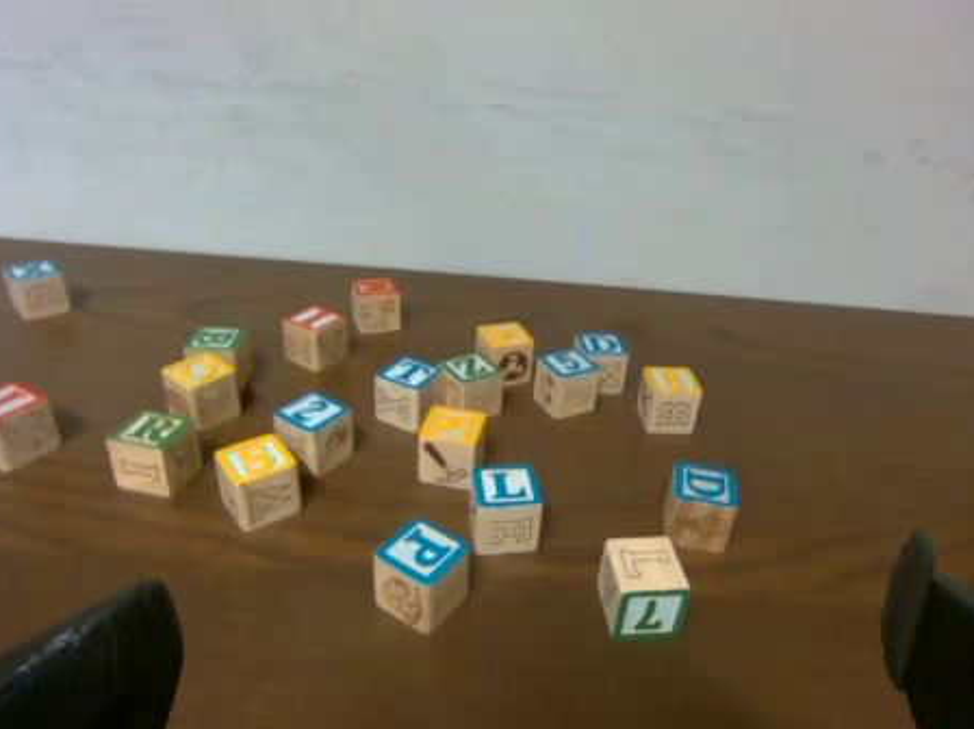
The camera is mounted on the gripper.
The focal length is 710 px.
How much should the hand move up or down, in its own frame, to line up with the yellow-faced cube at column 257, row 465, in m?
down: 0.10m
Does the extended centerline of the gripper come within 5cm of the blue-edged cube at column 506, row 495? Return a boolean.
false
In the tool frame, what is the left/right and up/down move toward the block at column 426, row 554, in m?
left: 0.04m, down: 0.11m
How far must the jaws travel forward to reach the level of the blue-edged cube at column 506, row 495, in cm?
20cm
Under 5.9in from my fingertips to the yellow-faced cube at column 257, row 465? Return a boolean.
false
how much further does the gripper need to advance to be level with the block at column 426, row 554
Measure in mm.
160mm
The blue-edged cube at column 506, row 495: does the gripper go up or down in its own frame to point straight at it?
down
